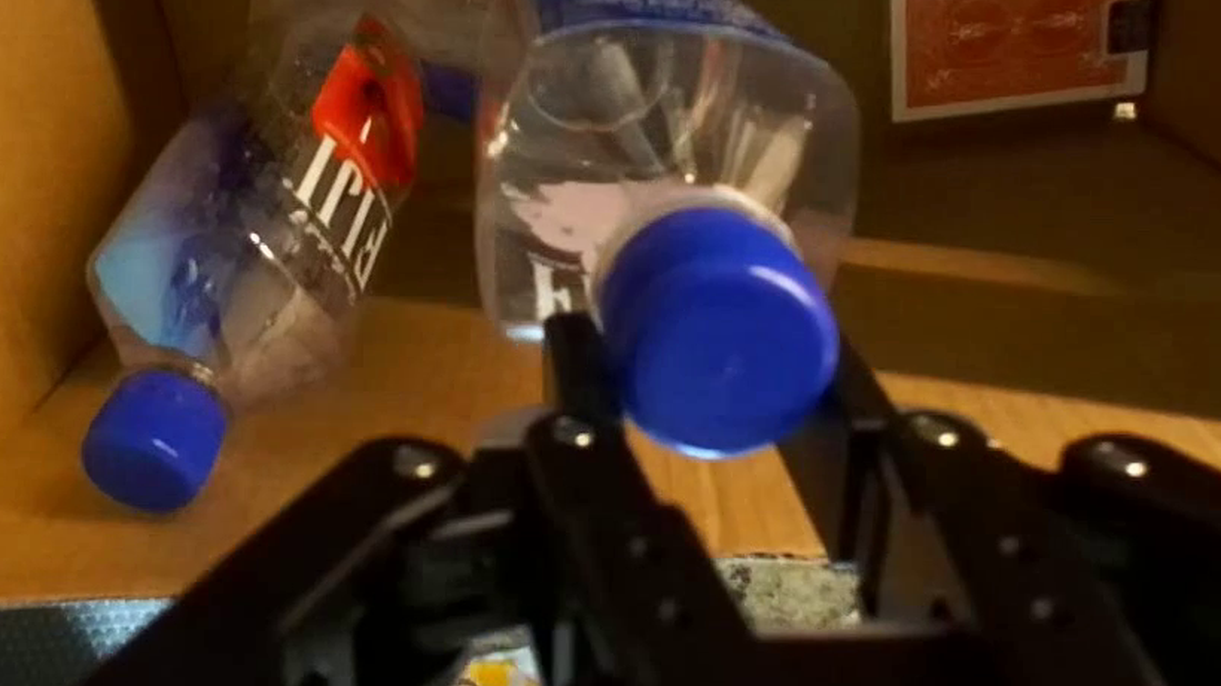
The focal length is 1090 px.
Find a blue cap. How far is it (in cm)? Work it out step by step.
Position in the image: (154, 442)
Opposite edges: (123, 503), (186, 377)
Span in pixels = √((186 - 123)² + (503 - 377)²) = 141 px
Physical span ≈ 3.3 cm
Depth = focal length × physical span / span in pixels = 1090 × 3.3 / 141 = 25.5 cm
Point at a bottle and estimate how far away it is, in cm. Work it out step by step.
Position in the image: (233, 264)
Opposite edges: (140, 186), (349, 327)
Span in pixels = √((349 - 140)² + (327 - 186)²) = 252 px
Physical span ≈ 7.1 cm
Depth = focal length × physical span / span in pixels = 1090 × 7.1 / 252 = 30.7 cm
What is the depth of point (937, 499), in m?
0.11
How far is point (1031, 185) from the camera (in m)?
0.38
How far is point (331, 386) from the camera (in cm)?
31.3
